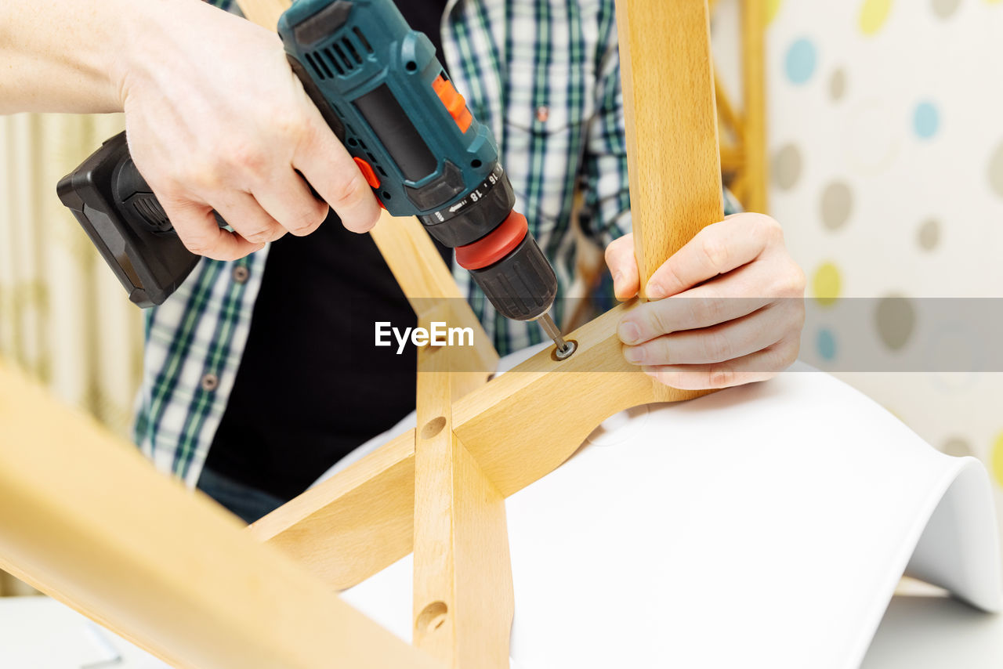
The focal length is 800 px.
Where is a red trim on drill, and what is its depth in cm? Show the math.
Position in the image: (494, 244)
Opposite edges: (461, 265), (527, 222)
Size in pixels = √((527 − 461)² + (265 − 222)²) = 79 px
Actual size ≈ 4.3 cm
Depth = focal length × actual size / size in pixels = 800 × 4.3 / 79 = 43.5 cm
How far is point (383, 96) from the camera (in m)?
0.374
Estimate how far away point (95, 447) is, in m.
0.210
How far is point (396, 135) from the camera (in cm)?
38.5
